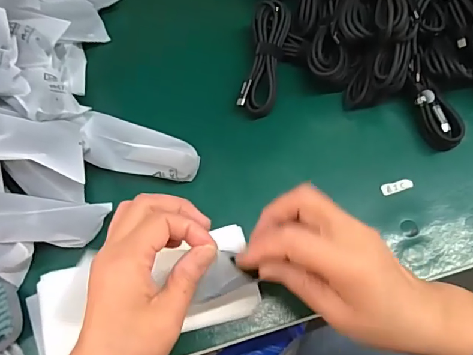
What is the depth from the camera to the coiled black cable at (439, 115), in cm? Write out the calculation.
Opposite edges: (414, 85), (462, 140)
Physical span across the view ≈ 6.7 cm
Span in pixels = √((462 - 414)² + (140 - 85)²) = 73 px
Focal length ≈ 440 px
Distance = focal length · physical span / span in pixels = 440 · 6.7 / 73 = 40.4 cm
